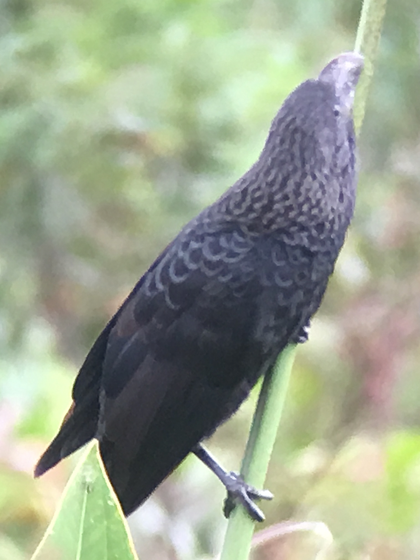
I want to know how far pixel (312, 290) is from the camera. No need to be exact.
51 cm
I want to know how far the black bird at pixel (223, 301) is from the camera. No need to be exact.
51 cm
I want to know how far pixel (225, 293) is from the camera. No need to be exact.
51 cm
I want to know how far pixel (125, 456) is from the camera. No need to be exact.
52 cm
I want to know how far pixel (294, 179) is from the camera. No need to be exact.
51 cm
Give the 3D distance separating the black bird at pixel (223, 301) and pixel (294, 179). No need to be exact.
7 cm
